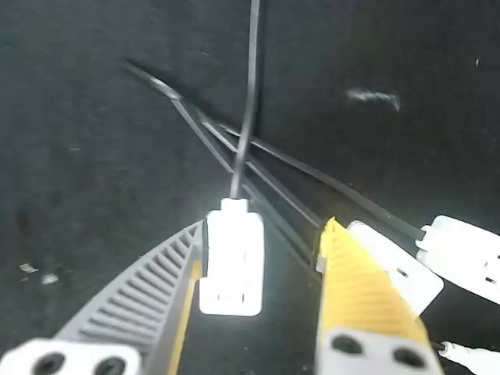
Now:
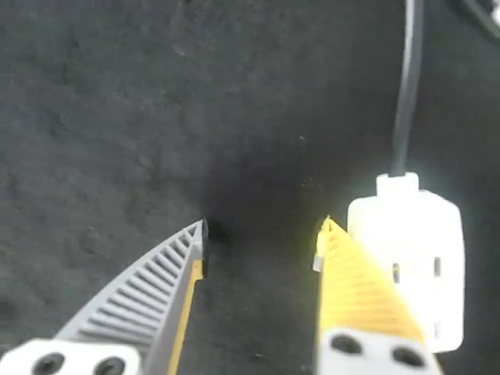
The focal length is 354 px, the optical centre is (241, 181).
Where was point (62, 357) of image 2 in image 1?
on the gripper
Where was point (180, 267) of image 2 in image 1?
on the gripper
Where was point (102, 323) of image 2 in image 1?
on the gripper
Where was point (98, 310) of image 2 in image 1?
on the gripper
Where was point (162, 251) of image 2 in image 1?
on the gripper
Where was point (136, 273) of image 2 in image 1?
on the gripper
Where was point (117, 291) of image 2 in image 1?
on the gripper
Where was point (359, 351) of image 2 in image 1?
on the gripper
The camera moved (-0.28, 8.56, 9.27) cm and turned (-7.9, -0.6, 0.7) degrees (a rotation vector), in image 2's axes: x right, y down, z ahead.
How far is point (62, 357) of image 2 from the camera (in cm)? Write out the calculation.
Same point in image 1: it moves with the camera, so can't triangulate
Depth by eye ≈ 7.0 cm
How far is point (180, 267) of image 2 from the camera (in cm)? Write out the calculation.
Same point in image 1: it moves with the camera, so can't triangulate
Depth by eye ≈ 10.0 cm
